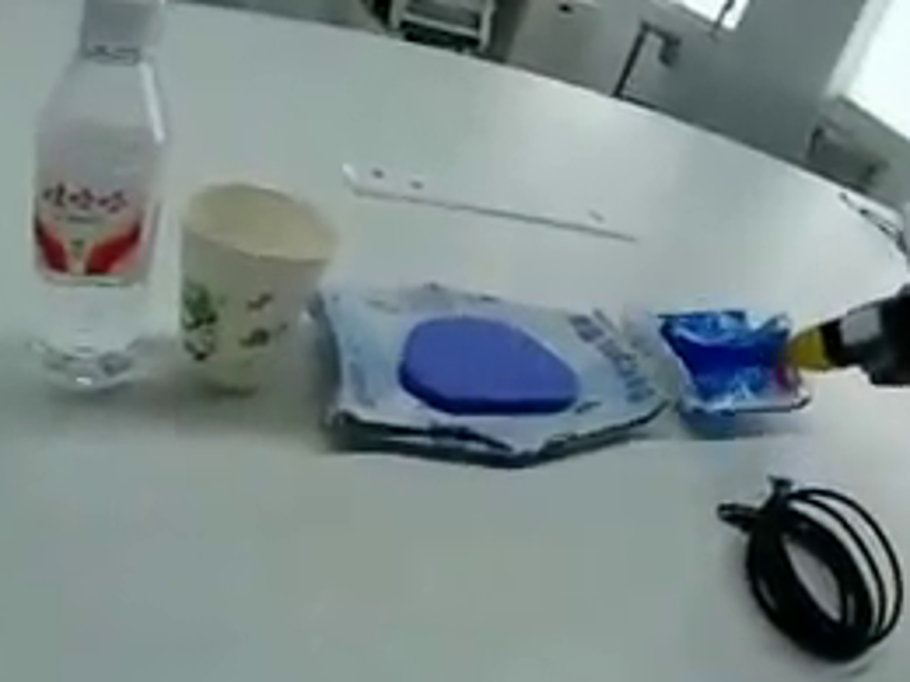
- If the fingers spread to 7 centimeters, is the paper cup too wide for them?
- No.
- In this wrist-camera shot, is the blue disc to the right or the left of the paper cup?
- Right.
